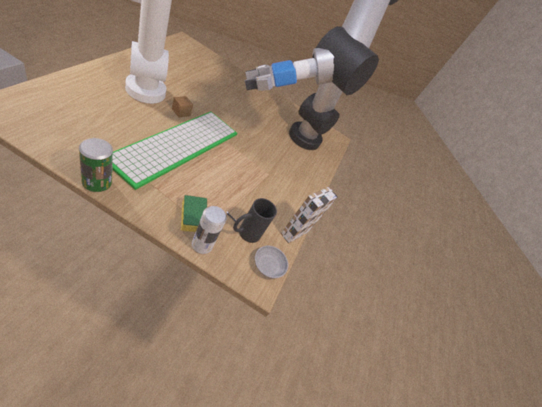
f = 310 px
(1) Tell me: pixel (302, 385) or the sponge at (192, 212), which is nearer the camera?
Solution: the sponge at (192, 212)
(2) how far apart the mug at (255, 221) and the sponge at (192, 212)
Solution: roughly 6.3in
(3) What's the depth of the can at (96, 164) in this frame?
Solution: roughly 27.0in
(4) Distance of the mug at (255, 221) from the lens?
Solution: roughly 30.6in
(5) Length of the straight line joining pixel (302, 385) and the can at (96, 164)?
Solution: roughly 54.7in
